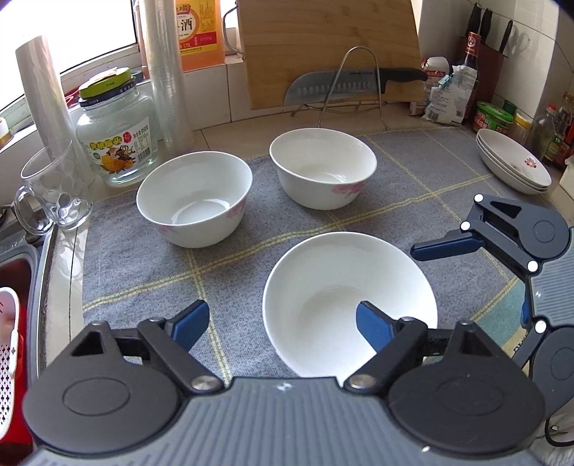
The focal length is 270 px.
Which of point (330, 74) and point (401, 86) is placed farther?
point (401, 86)

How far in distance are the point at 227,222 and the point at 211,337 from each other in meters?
0.095

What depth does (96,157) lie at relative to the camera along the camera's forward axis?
26.6cm

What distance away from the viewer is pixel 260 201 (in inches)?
11.11

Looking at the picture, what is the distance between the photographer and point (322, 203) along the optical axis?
0.256 metres

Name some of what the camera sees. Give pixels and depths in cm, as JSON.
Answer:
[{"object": "jar", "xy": [114, 139], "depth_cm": 25.5}]

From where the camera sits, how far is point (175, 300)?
0.208 m

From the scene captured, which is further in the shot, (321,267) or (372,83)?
(372,83)

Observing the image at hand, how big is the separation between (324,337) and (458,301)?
14.0 cm

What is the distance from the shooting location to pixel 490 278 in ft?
0.737

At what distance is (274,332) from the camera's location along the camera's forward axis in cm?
15.4

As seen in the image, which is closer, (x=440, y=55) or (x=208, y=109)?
(x=208, y=109)

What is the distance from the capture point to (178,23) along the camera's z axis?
26.9cm

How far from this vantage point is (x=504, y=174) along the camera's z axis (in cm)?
32.4

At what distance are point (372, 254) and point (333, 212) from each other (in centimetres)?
10.4

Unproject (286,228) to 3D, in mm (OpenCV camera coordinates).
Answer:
(2, -12, 257)

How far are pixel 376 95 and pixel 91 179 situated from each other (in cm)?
47.2

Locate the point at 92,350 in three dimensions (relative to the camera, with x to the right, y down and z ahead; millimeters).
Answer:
(-71, 40, 74)
